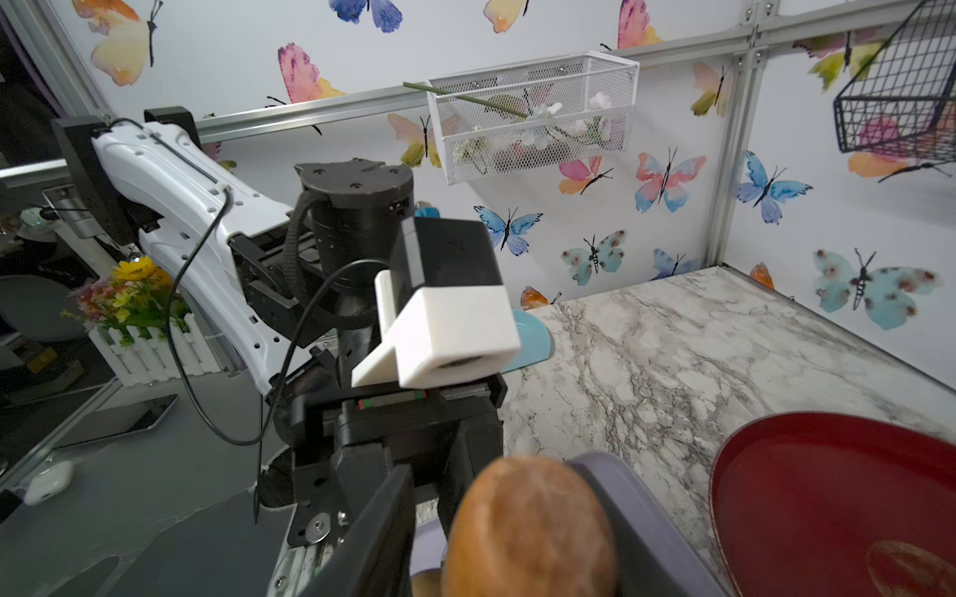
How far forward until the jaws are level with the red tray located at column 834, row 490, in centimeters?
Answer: Still 15.8 cm.
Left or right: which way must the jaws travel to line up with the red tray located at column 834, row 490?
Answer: Right, no doubt.
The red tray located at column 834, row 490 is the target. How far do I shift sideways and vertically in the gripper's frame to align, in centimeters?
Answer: Shift 35.2 cm right and 22.3 cm down.
